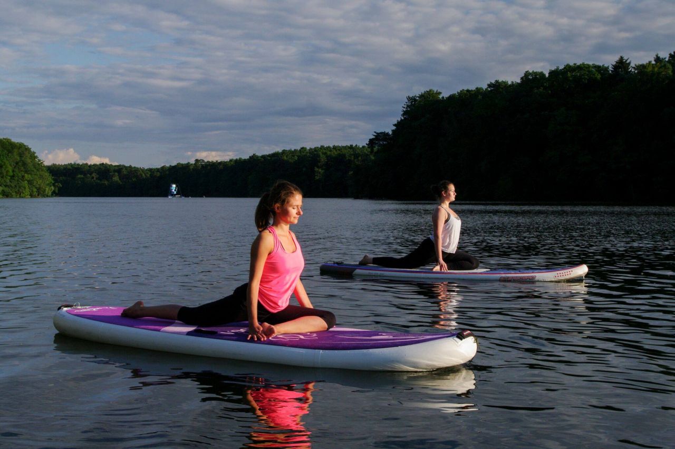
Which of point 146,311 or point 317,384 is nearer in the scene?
point 317,384

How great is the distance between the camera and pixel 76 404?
17.9 ft

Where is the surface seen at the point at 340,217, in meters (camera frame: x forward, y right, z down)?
(44.69, 0.23, -0.47)

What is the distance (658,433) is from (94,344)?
5.85 m

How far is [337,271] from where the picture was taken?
46.6ft

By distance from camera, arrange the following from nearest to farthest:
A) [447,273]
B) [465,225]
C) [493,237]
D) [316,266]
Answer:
[447,273] < [316,266] < [493,237] < [465,225]

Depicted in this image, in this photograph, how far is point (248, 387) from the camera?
5.96m

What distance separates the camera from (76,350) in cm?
732

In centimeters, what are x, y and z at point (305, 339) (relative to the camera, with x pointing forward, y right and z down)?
(654, -32, 114)

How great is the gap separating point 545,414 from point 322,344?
221 centimetres

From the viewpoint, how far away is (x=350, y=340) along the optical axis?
6570 millimetres

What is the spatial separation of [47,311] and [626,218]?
33.7 meters

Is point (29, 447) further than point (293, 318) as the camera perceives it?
No

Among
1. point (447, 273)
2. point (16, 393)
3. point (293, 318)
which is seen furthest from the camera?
point (447, 273)

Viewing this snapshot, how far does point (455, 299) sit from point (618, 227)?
68.3 feet

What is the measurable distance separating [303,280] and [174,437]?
29.3ft

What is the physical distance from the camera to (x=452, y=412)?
525cm

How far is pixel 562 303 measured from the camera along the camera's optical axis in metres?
10.6

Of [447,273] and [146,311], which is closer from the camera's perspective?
[146,311]

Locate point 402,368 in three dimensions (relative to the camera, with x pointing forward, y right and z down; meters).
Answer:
(6.28, 0.62, 1.38)

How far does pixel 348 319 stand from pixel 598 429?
15.4 ft

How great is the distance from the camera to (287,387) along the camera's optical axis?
5938 mm

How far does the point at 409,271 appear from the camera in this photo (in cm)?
1329
